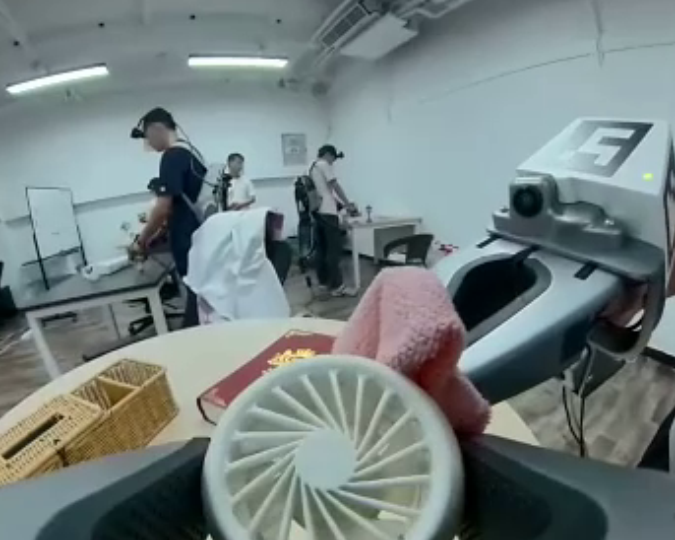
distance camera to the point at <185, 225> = 1.7 metres
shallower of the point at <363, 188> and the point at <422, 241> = the point at <422, 241>
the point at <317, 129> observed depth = 5.1 metres
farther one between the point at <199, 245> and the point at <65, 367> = the point at <65, 367>
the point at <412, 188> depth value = 3.6 metres
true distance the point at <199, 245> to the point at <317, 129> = 4.5 metres
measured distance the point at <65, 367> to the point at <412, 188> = 4.1 metres
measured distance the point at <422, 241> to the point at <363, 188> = 1.9 metres
